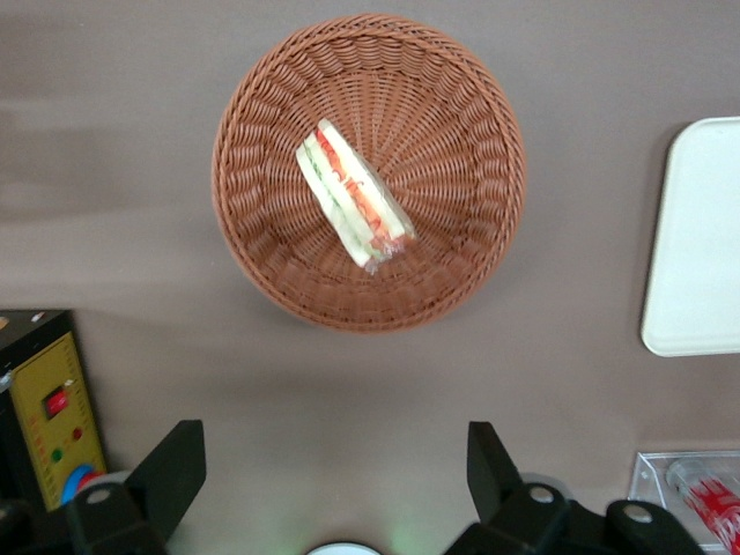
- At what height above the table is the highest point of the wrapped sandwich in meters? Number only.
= 0.130
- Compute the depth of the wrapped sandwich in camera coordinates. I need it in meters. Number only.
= 0.365
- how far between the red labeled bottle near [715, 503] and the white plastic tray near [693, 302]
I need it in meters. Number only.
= 0.240
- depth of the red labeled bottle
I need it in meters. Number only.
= 0.527
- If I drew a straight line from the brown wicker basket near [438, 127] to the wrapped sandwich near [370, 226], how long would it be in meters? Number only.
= 0.147
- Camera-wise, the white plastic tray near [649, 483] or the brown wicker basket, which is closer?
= brown wicker basket
